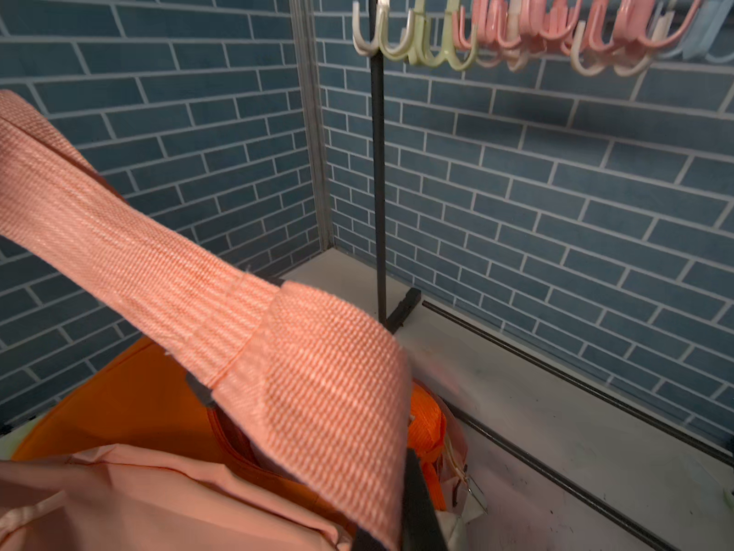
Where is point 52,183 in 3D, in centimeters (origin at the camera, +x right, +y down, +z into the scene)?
(-14.1, -3.8, 15.2)

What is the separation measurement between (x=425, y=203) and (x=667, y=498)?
0.608 metres

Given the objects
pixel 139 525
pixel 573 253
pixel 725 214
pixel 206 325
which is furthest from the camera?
pixel 573 253

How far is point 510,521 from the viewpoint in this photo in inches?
15.51

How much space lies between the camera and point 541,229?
53.6cm

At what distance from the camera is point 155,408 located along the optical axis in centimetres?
34.8

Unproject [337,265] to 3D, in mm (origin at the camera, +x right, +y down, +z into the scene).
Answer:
(-77, -25, 877)

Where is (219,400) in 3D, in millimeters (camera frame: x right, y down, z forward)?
(-50, 40, 108)

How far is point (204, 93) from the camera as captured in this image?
60.0 centimetres

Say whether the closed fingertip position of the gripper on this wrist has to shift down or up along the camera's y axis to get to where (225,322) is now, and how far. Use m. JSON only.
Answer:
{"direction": "up", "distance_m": 0.037}

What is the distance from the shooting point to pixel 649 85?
0.374 metres

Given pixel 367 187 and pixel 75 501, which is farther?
pixel 367 187

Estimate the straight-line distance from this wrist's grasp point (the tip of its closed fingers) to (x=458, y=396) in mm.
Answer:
503

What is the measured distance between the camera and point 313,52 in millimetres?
702

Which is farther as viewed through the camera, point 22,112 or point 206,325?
point 22,112

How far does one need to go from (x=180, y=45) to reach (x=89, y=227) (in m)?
0.556

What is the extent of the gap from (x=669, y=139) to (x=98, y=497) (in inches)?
27.46

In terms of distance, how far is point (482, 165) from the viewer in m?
0.561

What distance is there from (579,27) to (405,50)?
0.165m

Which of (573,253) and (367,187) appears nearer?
(573,253)

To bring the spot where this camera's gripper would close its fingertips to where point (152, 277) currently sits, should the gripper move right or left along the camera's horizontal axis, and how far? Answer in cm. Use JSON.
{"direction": "left", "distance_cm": 9.4}

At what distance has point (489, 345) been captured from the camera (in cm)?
63.9

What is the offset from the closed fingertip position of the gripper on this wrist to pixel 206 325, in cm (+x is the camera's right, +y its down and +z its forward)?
(-6.7, -3.6, 2.6)

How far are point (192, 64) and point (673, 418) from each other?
3.353 ft

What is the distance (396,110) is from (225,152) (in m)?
0.359

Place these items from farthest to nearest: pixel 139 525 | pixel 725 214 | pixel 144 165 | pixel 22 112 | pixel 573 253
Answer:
pixel 144 165
pixel 573 253
pixel 725 214
pixel 139 525
pixel 22 112

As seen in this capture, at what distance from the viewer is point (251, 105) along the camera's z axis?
0.670 meters
